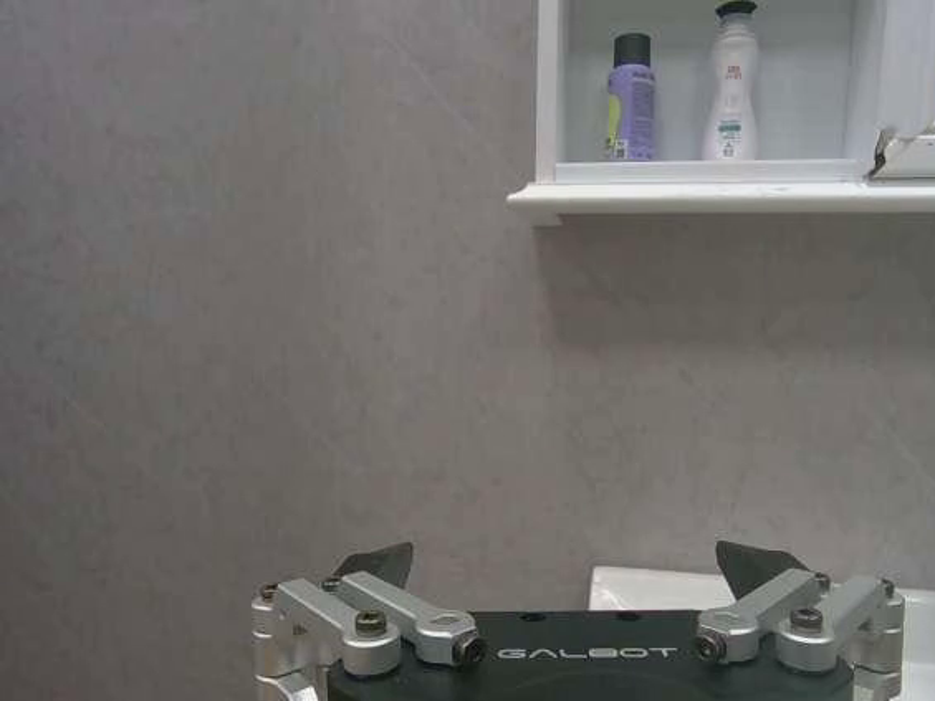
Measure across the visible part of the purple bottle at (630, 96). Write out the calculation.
True size ≈ 4.1 cm
Opposite edges: (609, 96), (654, 96)
Apparent size = 654 - 609 = 45 px
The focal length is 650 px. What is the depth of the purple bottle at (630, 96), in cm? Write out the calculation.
Depth = focal length * true size / apparent size = 650 * 4.1 / 45 = 59.2 cm
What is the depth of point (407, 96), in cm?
69.2
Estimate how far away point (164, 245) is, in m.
0.764
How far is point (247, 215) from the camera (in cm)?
74.1
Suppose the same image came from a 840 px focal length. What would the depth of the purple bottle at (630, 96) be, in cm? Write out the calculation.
Depth = focal length * true size / apparent size = 840 * 4.1 / 45 = 76.5 cm
